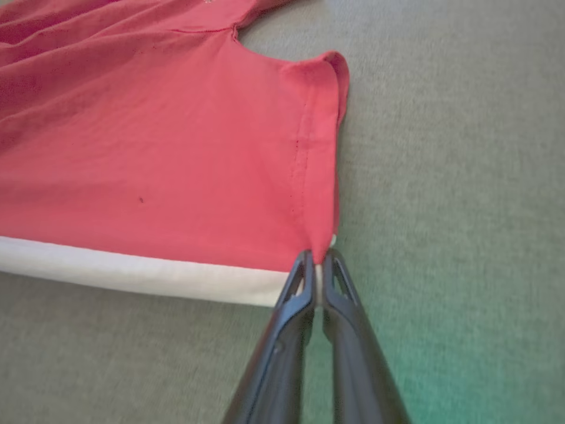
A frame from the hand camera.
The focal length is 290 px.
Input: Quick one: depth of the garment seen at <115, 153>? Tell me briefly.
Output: The camera is separated from the garment seen at <115, 153> by 18.1 cm.
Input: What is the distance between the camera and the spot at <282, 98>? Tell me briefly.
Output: The spot at <282, 98> has a depth from the camera of 16.8 cm.
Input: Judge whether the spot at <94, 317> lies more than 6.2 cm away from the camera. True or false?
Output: True.
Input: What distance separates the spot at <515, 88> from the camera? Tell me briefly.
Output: In this image, the depth of the spot at <515, 88> is roughly 14.8 cm.
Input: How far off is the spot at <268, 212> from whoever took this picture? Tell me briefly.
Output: From where the picture was taken, the spot at <268, 212> is about 13.7 cm away.
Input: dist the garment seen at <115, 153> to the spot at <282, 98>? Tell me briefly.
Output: Going straight from the garment seen at <115, 153> to the spot at <282, 98> covers 10.2 cm.
